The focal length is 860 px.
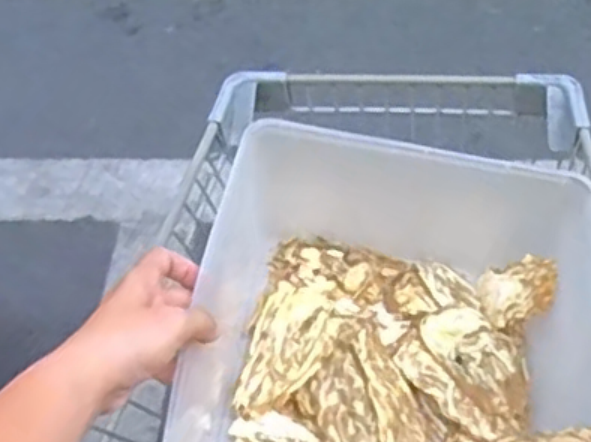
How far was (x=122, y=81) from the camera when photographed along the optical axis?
82.46 inches

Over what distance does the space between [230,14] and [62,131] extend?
489 millimetres

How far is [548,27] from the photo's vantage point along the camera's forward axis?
6.481ft

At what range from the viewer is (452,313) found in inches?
31.85

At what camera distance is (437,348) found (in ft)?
2.563

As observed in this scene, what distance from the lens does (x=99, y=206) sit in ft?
6.139

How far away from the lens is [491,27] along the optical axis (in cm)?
201.0

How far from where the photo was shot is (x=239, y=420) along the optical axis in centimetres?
74.3

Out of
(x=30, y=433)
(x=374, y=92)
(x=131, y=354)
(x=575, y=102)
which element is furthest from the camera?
(x=374, y=92)

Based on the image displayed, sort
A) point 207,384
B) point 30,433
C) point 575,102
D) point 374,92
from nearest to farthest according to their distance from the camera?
point 30,433, point 207,384, point 575,102, point 374,92

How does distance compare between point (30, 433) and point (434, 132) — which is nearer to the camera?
point (30, 433)

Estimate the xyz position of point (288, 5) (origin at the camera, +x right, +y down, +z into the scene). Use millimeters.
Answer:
(-14, -530, 2124)

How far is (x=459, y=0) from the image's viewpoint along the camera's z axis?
6.780 feet

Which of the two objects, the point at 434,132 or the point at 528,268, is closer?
the point at 528,268

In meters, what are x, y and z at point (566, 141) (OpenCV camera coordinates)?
(0.262, -0.077, 0.809)

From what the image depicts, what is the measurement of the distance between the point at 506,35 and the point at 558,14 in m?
0.136

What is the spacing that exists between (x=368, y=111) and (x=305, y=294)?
0.224m

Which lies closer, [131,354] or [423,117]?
[131,354]

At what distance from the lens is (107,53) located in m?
2.132

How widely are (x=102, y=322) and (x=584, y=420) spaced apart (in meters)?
0.365

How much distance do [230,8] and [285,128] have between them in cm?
147.0

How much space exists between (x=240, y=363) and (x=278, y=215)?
0.552ft

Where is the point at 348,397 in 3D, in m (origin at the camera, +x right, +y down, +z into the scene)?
(0.047, 0.155, 0.753)
